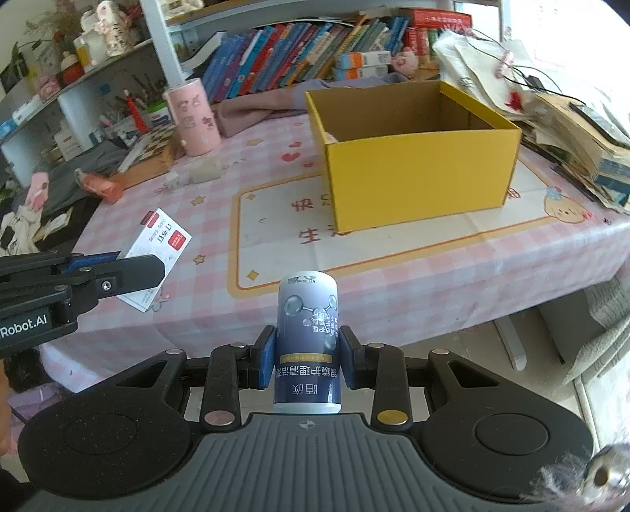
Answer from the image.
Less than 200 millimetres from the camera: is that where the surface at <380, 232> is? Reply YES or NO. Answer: NO
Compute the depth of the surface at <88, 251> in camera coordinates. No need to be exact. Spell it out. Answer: Four hundred twenty-five millimetres
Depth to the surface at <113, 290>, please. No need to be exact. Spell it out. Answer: One hundred twenty-two millimetres
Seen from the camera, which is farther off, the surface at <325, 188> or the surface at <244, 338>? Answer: The surface at <325, 188>
